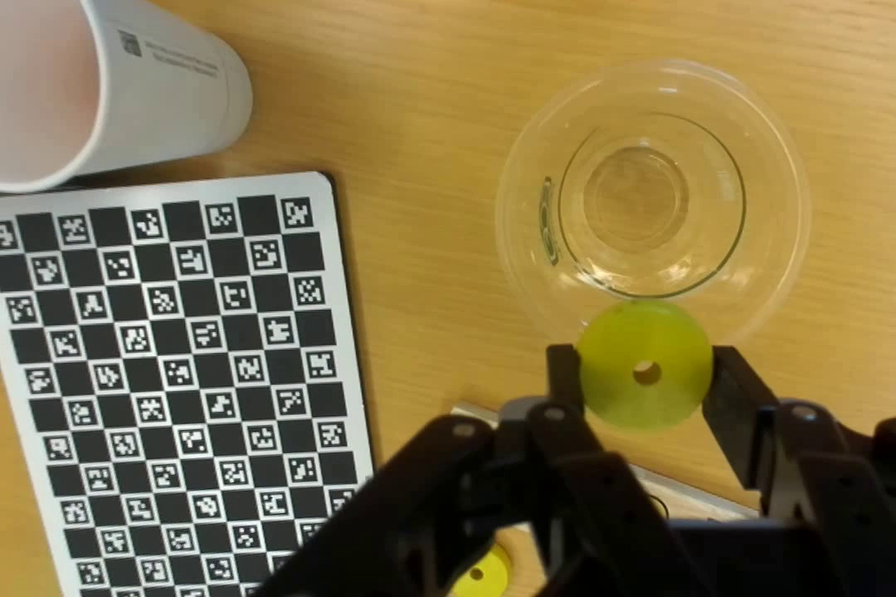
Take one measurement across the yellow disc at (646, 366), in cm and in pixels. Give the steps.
True size ≈ 3.5 cm
Endpoints: (636, 301), (656, 429)
Size in the image = √((656 - 636)² + (429 - 301)²) = 130 px
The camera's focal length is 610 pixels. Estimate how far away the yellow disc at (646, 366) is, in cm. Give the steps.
Depth = focal length × true size / size in the image = 610 × 3.5 / 130 = 16.4 cm
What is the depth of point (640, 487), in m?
0.10
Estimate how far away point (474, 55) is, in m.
0.28
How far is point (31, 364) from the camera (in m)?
0.33
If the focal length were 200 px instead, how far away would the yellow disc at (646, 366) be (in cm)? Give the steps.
Depth = focal length × true size / size in the image = 200 × 3.5 / 130 = 5.4 cm
